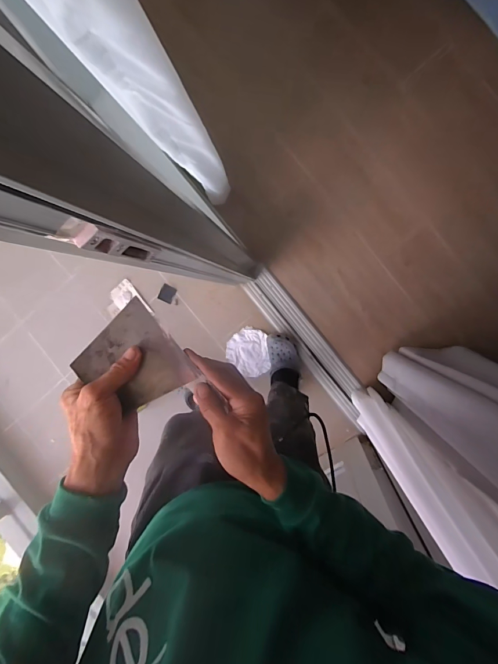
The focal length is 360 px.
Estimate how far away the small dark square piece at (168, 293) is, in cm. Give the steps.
Edge pixels: (158, 293), (176, 302)
Physical span ≈ 7.9 cm
Span in the image = √((176 − 158)² + (302 − 293)²) = 20 px
Depth = focal length × physical span / span in the image = 360 × 7.9 / 20 = 142.2 cm
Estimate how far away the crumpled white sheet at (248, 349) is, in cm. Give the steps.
Edge pixels: (247, 326), (247, 379)
Physical span ≈ 20.4 cm
Span in the image = 379 − 326 = 53 px
Depth = focal length × physical span / span in the image = 360 × 20.4 / 53 = 138.6 cm
